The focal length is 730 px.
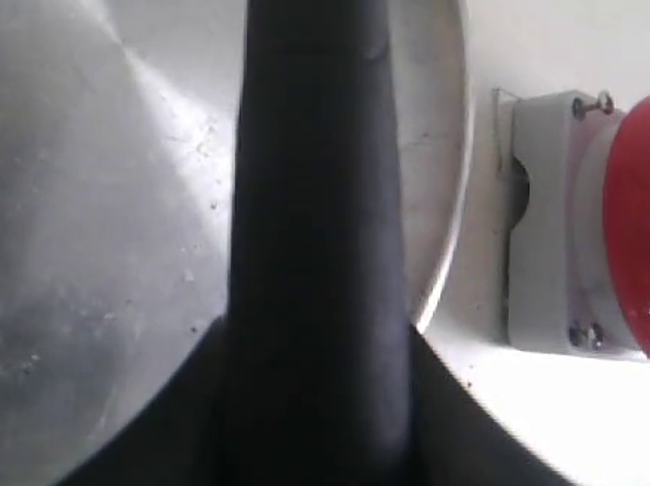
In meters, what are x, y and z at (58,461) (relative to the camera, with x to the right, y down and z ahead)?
(-0.050, 0.041, 0.143)

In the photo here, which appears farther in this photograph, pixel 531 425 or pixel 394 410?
pixel 531 425

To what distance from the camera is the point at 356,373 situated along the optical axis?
0.074 meters

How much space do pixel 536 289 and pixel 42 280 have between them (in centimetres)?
15.0

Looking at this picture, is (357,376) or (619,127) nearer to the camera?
(357,376)

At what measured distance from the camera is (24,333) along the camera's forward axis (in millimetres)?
143

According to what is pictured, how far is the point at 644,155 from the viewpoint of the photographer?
8.47 inches

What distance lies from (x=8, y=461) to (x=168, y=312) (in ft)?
0.140

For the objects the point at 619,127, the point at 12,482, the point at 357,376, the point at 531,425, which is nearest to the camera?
the point at 357,376

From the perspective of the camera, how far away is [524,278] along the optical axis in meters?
0.237

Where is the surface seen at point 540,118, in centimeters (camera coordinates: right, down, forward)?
(7.1, -4.1, 24.0)

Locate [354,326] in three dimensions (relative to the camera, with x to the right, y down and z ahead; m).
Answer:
(0.003, 0.008, 0.074)

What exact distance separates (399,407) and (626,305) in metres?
0.161

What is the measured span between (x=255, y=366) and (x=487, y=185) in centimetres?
18.0

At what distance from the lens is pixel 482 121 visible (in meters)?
0.239

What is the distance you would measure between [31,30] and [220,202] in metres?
0.056

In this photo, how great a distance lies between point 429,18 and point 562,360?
0.135 metres

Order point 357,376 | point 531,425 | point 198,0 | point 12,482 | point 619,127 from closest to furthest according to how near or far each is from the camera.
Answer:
1. point 357,376
2. point 12,482
3. point 198,0
4. point 619,127
5. point 531,425

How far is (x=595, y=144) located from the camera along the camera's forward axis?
0.741ft

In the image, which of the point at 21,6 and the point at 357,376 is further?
the point at 21,6

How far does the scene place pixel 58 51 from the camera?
0.478ft

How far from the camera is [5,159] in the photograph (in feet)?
0.459

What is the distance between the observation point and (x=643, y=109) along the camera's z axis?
22.7 centimetres
